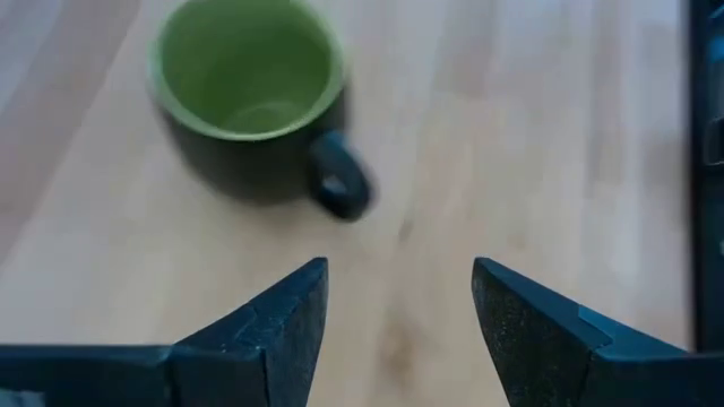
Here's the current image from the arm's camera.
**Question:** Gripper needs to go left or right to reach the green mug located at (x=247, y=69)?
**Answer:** left

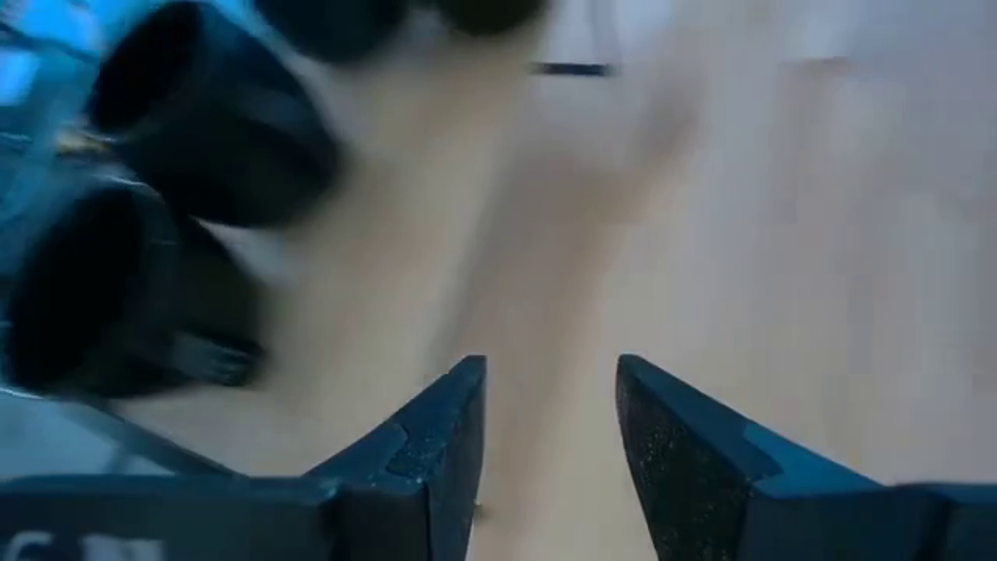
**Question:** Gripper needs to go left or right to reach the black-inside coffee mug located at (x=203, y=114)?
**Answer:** left

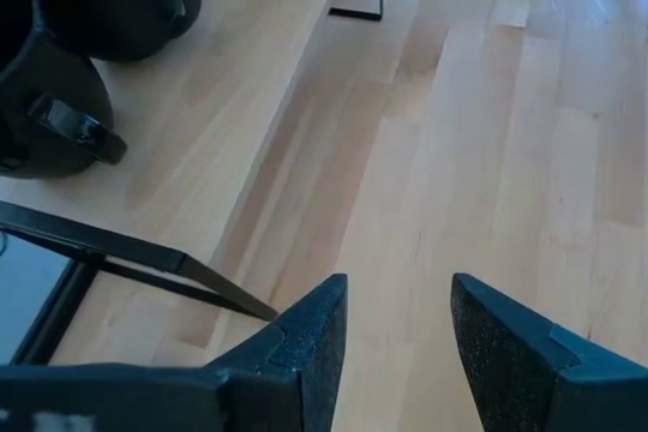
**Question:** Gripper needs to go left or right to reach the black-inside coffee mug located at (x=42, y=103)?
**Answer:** left

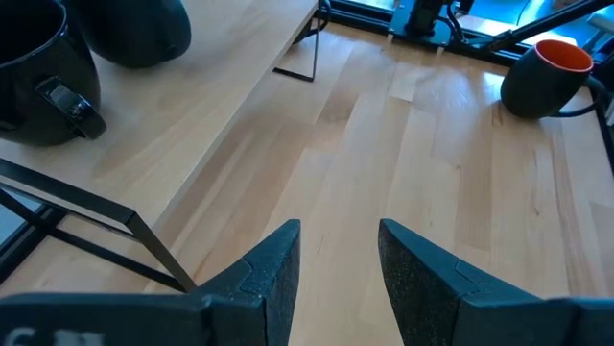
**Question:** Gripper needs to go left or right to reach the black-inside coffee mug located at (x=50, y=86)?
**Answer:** left

